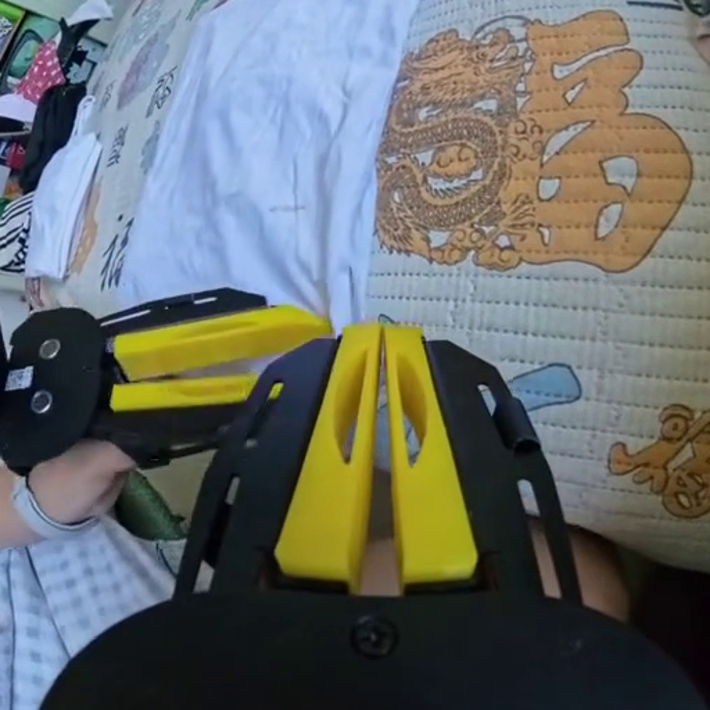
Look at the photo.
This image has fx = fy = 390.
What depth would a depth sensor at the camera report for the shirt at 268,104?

Roughly 24.4 cm from the viewpoint.

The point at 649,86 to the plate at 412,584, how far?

I'd need a view that shows the plate, and this one doesn't.

